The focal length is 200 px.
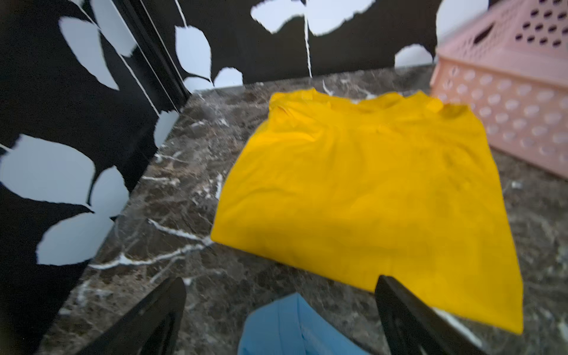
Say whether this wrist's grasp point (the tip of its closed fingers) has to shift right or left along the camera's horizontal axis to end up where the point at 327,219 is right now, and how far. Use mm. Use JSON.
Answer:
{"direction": "right", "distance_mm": 48}

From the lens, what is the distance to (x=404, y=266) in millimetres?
164

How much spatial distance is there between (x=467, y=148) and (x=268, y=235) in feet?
0.726

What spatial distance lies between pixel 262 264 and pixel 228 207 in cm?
6.9

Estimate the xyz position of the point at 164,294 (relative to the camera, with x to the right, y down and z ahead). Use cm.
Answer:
(-4.6, 4.5, 7.9)

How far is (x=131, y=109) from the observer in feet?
1.120

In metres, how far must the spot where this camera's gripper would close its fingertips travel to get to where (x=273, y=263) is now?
0.105

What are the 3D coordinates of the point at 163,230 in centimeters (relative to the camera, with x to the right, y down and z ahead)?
(-13.6, 6.4, 23.4)

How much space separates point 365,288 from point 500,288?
9.6 centimetres

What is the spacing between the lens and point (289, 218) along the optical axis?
0.682 feet

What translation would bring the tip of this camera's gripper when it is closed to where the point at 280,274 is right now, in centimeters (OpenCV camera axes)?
(0.1, 3.9, 9.3)

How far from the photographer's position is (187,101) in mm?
448

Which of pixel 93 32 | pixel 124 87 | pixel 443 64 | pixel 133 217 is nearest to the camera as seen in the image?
pixel 443 64

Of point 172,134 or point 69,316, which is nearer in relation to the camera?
point 69,316

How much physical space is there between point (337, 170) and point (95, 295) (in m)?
0.283

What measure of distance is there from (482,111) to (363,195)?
160 mm

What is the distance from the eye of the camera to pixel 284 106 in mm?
309

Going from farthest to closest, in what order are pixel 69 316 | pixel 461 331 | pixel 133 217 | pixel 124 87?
pixel 124 87, pixel 133 217, pixel 69 316, pixel 461 331

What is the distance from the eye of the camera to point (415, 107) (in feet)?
0.815

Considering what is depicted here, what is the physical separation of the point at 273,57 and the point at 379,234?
1.148 feet

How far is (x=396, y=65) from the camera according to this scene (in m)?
0.381

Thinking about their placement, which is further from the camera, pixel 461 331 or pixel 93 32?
pixel 93 32

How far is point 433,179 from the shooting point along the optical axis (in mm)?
207

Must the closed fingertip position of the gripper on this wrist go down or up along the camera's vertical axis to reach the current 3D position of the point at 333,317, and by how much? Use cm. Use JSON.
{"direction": "down", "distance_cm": 6.0}

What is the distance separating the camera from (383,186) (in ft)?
0.702

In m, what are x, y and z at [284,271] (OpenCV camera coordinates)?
(0.005, 0.087, 0.189)
